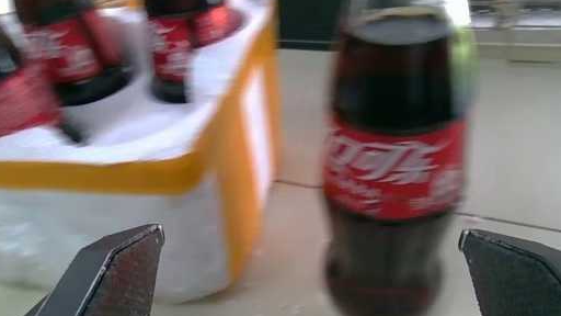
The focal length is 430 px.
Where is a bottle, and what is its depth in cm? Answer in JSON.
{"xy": [401, 80], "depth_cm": 13.7}
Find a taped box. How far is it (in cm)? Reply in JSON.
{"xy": [4, 209], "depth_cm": 19.4}
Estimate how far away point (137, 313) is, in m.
0.08
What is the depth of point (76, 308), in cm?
6.3
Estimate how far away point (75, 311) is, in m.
0.06
